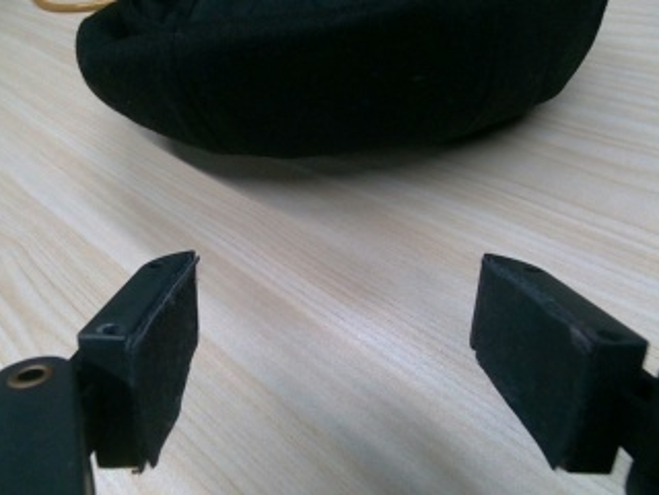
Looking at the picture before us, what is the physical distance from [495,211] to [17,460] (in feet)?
0.544

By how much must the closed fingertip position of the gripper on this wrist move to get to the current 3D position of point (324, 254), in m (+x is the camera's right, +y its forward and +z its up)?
(-0.001, 0.058, 0.004)

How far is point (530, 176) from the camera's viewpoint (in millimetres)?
184

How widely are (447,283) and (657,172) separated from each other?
3.76 inches

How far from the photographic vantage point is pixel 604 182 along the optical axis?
17.9 cm

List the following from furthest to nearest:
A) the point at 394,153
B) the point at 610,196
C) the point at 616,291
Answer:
1. the point at 394,153
2. the point at 610,196
3. the point at 616,291

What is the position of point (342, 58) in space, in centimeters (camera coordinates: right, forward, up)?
(0.4, 13.8, 5.8)

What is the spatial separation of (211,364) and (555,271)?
12.0cm

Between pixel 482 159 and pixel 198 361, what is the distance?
0.454 ft

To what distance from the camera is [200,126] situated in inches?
6.28

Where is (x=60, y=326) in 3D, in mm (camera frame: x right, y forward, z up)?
(-102, 161, -30)

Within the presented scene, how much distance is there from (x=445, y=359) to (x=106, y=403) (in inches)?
4.16

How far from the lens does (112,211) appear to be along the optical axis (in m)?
0.196

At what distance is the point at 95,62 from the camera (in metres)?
0.157

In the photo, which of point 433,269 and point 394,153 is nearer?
point 433,269

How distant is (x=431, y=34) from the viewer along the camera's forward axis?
0.138 m

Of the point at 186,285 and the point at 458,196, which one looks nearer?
the point at 186,285

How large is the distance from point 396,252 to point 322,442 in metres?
0.072

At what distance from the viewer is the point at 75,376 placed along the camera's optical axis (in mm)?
60

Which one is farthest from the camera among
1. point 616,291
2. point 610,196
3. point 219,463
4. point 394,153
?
point 394,153

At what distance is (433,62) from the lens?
5.73 inches

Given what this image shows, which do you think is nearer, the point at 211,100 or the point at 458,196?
the point at 211,100

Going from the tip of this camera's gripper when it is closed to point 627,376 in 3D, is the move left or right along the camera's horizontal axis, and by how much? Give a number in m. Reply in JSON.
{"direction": "right", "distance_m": 0.045}

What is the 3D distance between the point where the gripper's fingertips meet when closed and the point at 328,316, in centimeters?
4.6

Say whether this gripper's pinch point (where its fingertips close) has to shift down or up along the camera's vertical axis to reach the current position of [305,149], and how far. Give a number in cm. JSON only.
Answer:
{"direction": "up", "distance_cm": 4.4}

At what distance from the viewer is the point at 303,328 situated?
15.3cm

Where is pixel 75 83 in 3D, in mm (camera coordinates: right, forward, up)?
(-159, 266, 102)
